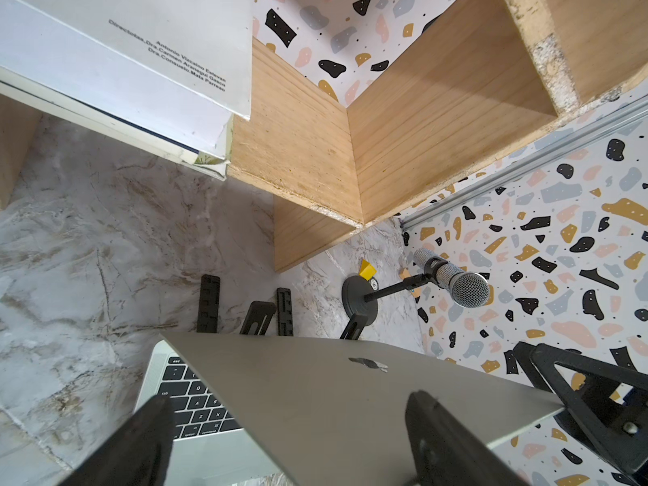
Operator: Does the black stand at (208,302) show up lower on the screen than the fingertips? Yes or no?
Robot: no
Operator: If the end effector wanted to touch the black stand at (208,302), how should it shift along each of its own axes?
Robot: left by 12.8cm, down by 16.2cm, forward by 27.6cm
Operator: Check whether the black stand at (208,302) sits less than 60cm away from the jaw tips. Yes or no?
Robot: yes
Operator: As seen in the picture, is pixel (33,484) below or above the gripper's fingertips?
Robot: below
